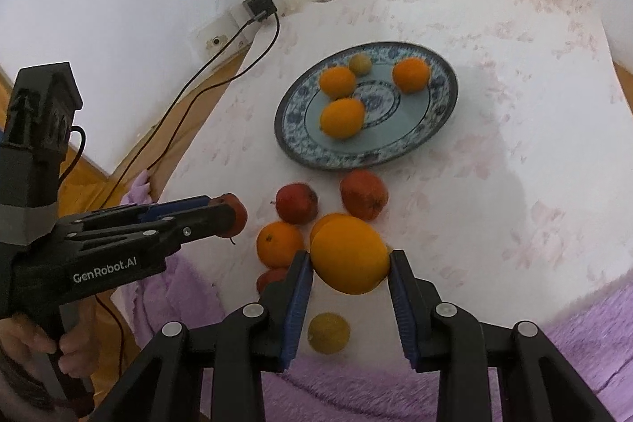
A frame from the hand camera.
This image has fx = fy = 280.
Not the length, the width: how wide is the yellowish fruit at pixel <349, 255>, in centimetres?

approximately 3 centimetres

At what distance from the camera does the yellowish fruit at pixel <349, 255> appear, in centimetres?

approximately 11 centimetres

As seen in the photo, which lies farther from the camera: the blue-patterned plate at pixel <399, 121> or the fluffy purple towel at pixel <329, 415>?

the blue-patterned plate

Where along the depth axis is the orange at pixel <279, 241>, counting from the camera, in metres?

approximately 0.18 metres

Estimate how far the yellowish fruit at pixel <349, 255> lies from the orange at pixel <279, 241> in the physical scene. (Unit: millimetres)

approximately 85 millimetres

